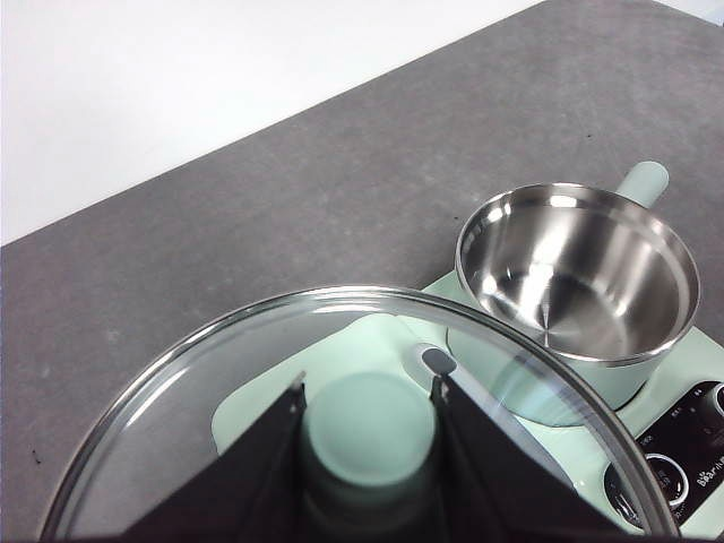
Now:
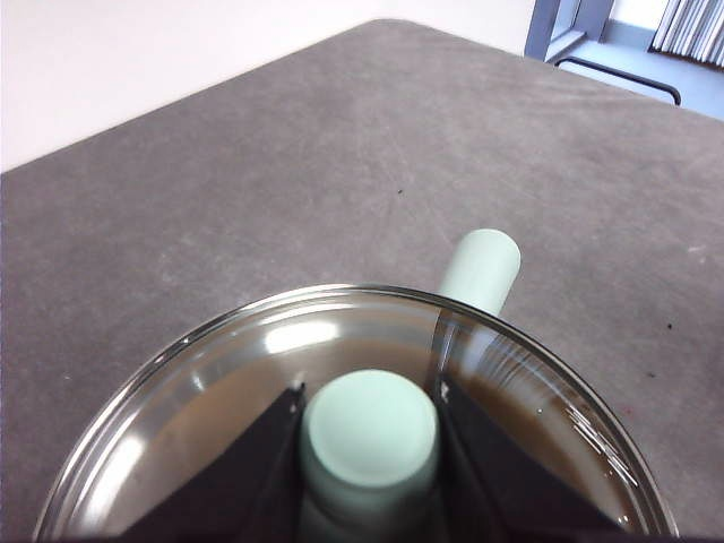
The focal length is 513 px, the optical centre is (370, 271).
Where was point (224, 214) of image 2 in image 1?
[462, 141]
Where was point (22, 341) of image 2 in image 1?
[353, 203]
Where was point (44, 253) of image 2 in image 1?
[356, 156]
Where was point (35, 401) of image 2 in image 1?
[365, 234]
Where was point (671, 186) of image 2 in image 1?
out of view
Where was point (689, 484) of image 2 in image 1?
out of view
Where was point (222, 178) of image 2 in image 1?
[459, 116]
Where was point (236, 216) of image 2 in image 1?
[470, 143]
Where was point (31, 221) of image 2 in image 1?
[345, 135]
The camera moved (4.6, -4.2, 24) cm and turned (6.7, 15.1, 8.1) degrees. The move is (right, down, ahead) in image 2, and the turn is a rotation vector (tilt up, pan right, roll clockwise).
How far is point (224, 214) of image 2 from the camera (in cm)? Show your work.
Match in image 1: (462, 141)
Lens distortion: small
Corrected for the turn = (462, 141) rotated by (-6.7, -15.1, -8.1) degrees = (311, 202)
Disparity in x = 311 − 224 = 87 px
Pixels from centre = 311 − 370 = -59 px
Depth = (focal length × move right − pixels from centre × move ahead) ÷ disparity = (513 × 4.6 − (-59) × 24) ÷ 87 = (2359.8 − (-1416)) ÷ 87 = 3775.8 ÷ 87 = 43.4 cm
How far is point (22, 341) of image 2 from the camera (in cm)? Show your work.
Match in image 1: (353, 203)
Lens distortion: small
Corrected for the turn = (353, 203) rotated by (-6.7, -15.1, -8.1) degrees = (209, 275)
Disparity in x = 209 − 22 = 187 px
Pixels from centre = 209 − 370 = -161 px
Depth = (focal length × move right − pixels from centre × move ahead) ÷ disparity = (513 × 4.6 − (-161) × 24) ÷ 187 = (2359.8 − (-3864)) ÷ 187 = 6223.8 ÷ 187 = 33.3 cm
